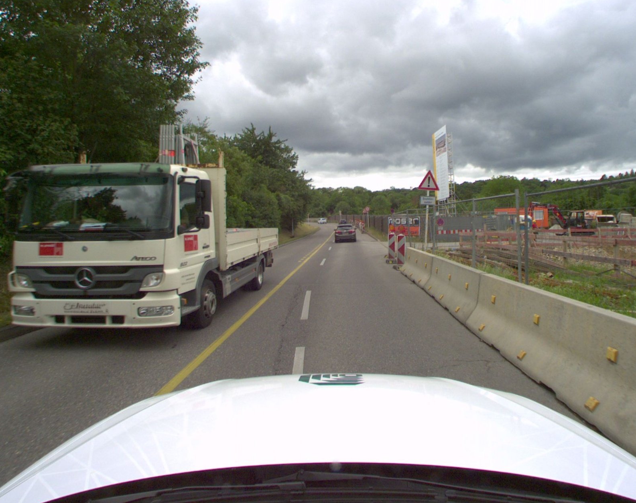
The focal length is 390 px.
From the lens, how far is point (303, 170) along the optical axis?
173ft

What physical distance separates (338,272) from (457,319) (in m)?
6.66

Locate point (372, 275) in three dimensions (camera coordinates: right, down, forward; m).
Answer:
(1.67, 0.71, 12.06)

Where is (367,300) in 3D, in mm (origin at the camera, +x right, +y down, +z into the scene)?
(1023, 985, 8129)

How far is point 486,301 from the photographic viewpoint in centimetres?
560

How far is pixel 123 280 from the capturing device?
5.19 metres

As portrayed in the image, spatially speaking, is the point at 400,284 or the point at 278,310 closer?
the point at 278,310

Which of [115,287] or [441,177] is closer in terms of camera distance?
[115,287]

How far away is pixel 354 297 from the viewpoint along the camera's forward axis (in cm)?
853

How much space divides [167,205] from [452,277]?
5453 mm

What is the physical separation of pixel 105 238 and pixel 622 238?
11.5 m

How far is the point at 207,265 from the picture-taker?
6.13 metres

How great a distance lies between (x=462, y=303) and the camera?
6566mm

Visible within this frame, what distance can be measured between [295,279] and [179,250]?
236 inches

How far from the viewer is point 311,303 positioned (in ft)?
26.1

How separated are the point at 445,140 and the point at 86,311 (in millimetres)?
28663

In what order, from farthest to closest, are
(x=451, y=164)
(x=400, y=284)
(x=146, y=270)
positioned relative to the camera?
1. (x=451, y=164)
2. (x=400, y=284)
3. (x=146, y=270)

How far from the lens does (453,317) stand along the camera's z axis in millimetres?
6529

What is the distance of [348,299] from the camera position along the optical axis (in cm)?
830

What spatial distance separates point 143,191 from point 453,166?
26.7 m

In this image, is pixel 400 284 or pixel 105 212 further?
pixel 400 284

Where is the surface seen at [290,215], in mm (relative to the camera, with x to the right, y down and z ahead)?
(-3040, -3913, 42478)

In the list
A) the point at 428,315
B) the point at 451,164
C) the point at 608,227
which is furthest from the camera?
the point at 451,164
